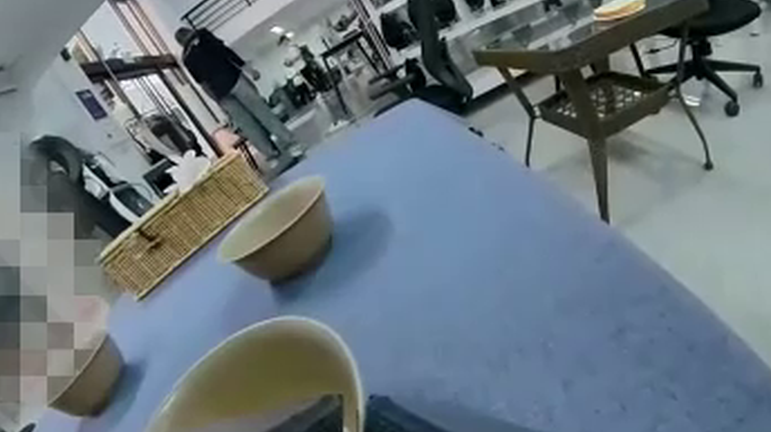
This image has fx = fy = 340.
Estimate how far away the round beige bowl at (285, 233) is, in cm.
28.3
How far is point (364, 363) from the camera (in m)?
0.179
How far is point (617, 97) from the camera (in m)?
1.033
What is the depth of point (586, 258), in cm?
15.4
